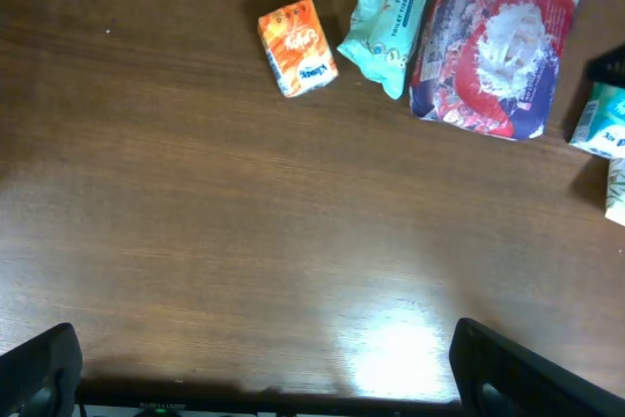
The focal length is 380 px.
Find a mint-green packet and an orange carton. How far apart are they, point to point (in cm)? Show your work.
Mint-green packet: pixel (389, 42), depth ≈ 33.8 cm
Orange carton: pixel (298, 46), depth ≈ 34.4 cm
Gap in the image plane ≈ 8.2 cm
Depth gap = 34.4 - 33.8 = 0.6 cm
Straight-line distance = √(gap in the image plane² + depth gap²) = √(8.2² + 0.6²) = 8.2 cm
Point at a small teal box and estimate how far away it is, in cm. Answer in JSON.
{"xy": [604, 122], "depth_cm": 39.6}
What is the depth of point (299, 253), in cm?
39.8
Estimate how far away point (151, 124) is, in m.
0.359
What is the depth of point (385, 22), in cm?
33.5
